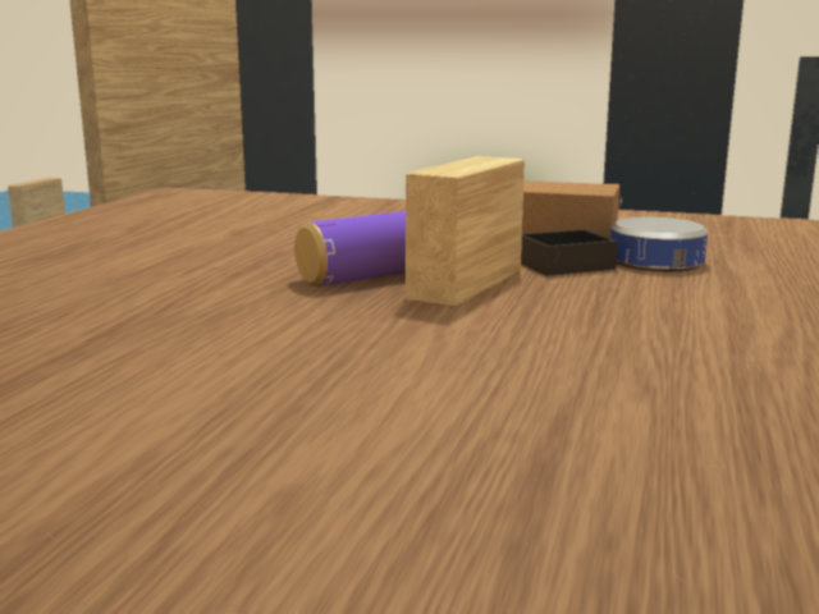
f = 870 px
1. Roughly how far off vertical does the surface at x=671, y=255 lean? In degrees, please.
0 degrees
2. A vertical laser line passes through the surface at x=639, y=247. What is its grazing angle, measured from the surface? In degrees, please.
0 degrees
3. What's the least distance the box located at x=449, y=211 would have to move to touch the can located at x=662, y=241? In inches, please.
3.6 inches
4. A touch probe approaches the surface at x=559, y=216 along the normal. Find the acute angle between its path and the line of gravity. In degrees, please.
90 degrees
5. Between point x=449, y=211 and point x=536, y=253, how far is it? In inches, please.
5.9 inches
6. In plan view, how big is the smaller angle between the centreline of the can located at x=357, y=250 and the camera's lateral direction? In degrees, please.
33 degrees
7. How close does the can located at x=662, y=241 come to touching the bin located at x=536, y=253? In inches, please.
0.3 inches
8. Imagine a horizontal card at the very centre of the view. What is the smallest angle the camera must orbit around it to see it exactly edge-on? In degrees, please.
16 degrees
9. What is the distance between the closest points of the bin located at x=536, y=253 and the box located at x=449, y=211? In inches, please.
0.5 inches
